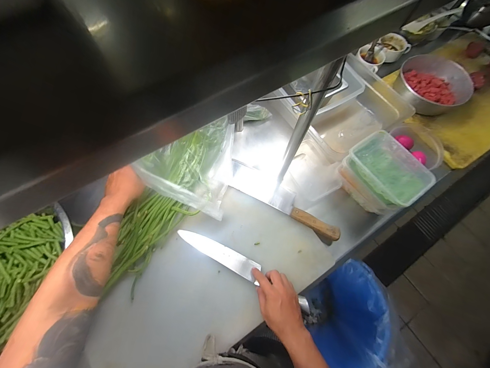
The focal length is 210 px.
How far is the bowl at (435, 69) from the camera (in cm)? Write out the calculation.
Endpoints: (392, 86), (473, 86)
Physical size ≈ 27.0 cm
Apparent size = 473 − 392 = 81 px
Depth = focal length × physical size ÷ apparent size = 210 × 27.0 ÷ 81 = 70.0 cm
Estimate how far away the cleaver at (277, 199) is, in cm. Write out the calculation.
Endpoints: (232, 171), (340, 231)
Physical size ≈ 34.6 cm
Apparent size = √((340 − 232)² + (231 − 171)²) = 124 px
Depth = focal length × physical size ÷ apparent size = 210 × 34.6 ÷ 124 = 58.6 cm
